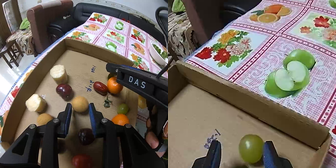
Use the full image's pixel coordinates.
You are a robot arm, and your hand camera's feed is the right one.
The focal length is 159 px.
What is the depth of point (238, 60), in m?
0.228
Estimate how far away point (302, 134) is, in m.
0.121
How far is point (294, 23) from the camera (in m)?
0.244
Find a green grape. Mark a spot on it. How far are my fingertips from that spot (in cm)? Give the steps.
Where the fingertips would meet: at (241, 148), depth ≈ 12.9 cm
Green grape: at (251, 148), depth ≈ 12.6 cm
Forward = object depth - fingertip depth = 12.6 - 12.9 = -0.3 cm
Right of the fingertips ≈ 0.8 cm
Down from the fingertips ≈ -0.1 cm
Total distance = √(forward² + right² + down²) = √((-0.3)² + 0.8² + (-0.1)²) = 0.9 cm
